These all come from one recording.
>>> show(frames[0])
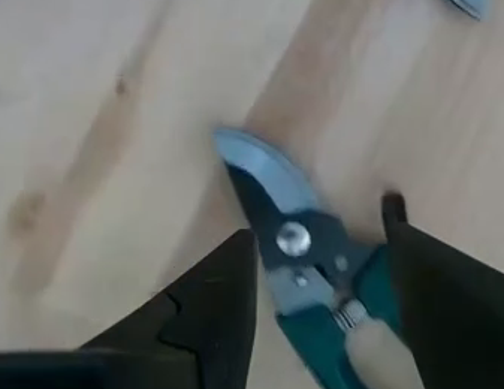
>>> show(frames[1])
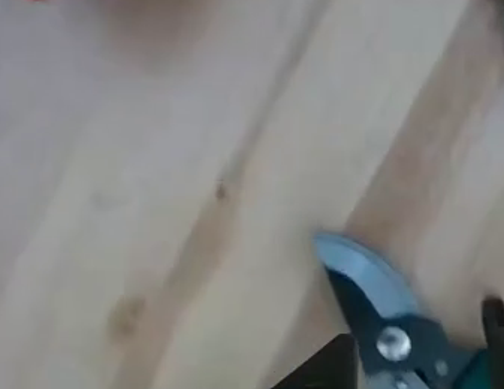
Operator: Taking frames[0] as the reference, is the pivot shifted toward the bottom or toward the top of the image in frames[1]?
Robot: toward the bottom
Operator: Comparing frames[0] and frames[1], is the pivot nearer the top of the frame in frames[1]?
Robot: no
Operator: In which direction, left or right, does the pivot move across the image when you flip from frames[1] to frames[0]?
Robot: left
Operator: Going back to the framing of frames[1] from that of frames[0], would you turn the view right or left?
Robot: left
